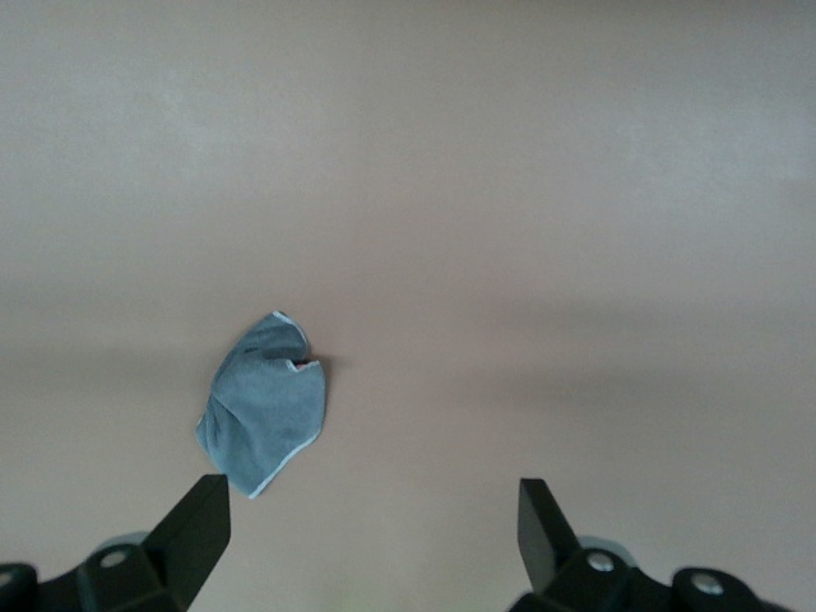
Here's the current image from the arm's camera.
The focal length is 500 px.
Depth to the towel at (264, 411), please.
22.1 inches
Which side of the fingers is the towel on, and how far over?
6.0 inches to the left
